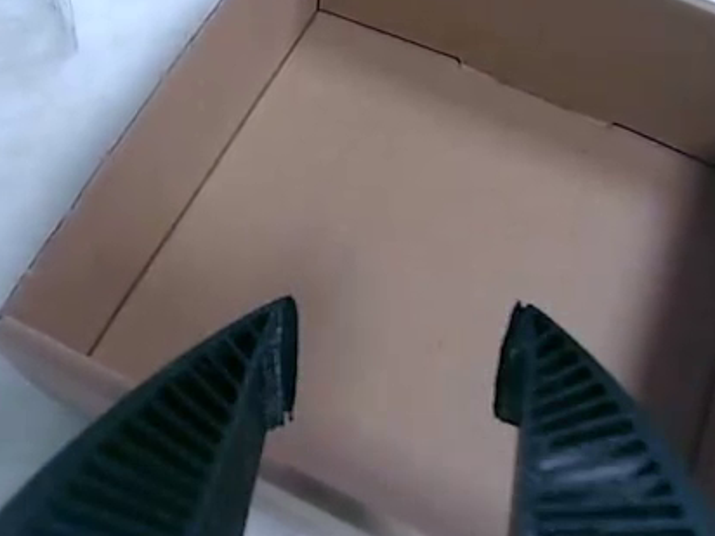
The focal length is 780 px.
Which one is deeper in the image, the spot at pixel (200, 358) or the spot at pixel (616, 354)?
It would be the spot at pixel (616, 354).
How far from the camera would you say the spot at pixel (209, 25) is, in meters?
About 0.196 m.
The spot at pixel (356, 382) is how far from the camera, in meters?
It's roughly 0.212 m from the lens.
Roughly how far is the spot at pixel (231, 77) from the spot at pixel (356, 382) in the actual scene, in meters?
~0.093 m
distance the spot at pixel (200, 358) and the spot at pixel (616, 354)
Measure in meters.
Somewhere around 0.141 m.
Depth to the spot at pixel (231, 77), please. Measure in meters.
I'd say 0.221 m.
